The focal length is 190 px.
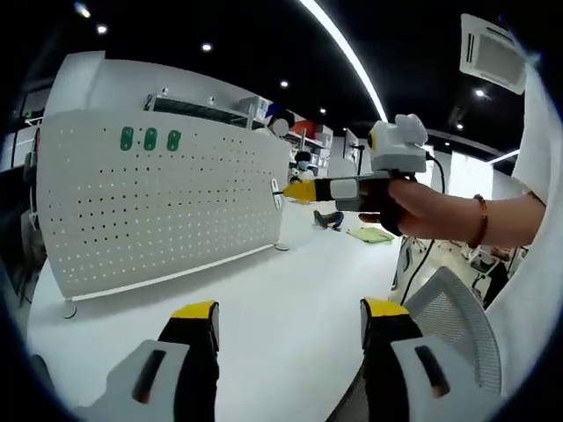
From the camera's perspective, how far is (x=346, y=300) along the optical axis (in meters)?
0.394

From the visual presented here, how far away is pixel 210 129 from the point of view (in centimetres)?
36.7

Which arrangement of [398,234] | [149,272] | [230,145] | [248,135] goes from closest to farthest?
[398,234]
[149,272]
[230,145]
[248,135]

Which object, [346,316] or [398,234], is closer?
[398,234]

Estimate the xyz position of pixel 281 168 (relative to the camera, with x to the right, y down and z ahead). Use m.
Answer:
(-0.017, -0.155, 0.599)

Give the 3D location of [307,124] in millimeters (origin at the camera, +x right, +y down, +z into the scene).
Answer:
(574, -2452, 4562)

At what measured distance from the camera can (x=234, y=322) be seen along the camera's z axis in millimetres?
291

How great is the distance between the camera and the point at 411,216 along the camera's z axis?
0.187m

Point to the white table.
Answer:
[281, 299]

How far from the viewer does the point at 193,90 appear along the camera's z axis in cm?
217.0

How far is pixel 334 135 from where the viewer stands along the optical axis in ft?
18.235

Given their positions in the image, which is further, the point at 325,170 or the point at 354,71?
the point at 325,170

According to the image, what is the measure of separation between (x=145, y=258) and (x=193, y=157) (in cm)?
24.7

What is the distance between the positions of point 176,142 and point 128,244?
23.2 cm

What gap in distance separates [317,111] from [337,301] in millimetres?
5185

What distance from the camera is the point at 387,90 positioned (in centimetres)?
273.4

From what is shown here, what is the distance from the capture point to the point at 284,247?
2.187 feet

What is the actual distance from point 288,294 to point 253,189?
0.303 metres
